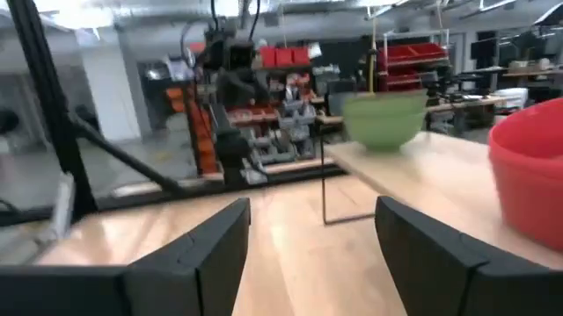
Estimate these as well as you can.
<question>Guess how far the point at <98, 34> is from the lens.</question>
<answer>402.7cm</answer>
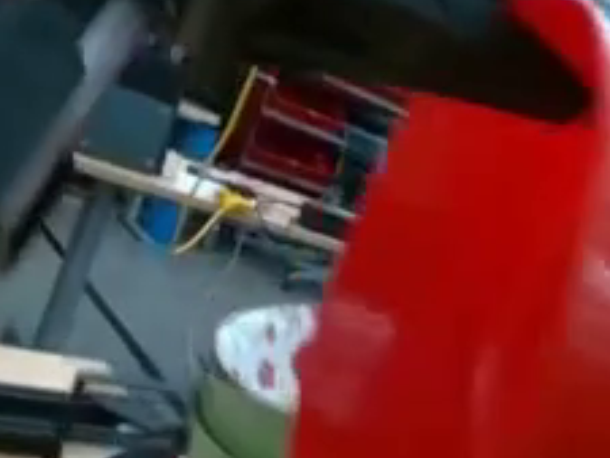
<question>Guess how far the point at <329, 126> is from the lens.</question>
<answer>386.3cm</answer>
